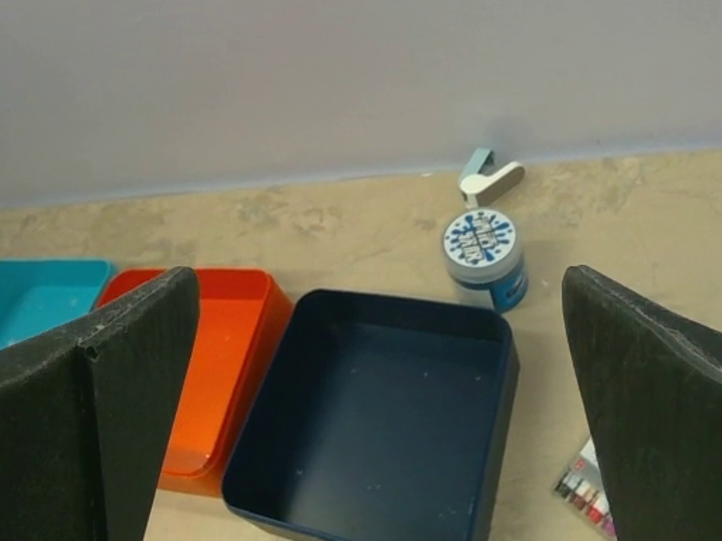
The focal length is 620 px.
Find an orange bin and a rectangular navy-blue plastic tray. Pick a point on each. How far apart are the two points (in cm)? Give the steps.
Orange bin: pixel (243, 300), depth ≈ 61.0 cm
Rectangular navy-blue plastic tray: pixel (368, 453), depth ≈ 47.9 cm
Gap across the image ≈ 16.3 cm
Depth gap = 61.0 - 47.9 = 13.1 cm
Distance = sqrt(gap across the image^2 + depth gap^2) = sqrt(16.3^2 + 13.1^2) = 20.9 cm
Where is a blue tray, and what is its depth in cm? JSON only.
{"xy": [30, 293], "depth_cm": 70.6}
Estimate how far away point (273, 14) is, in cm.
54.2
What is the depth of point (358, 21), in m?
0.535
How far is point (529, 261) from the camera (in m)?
0.551
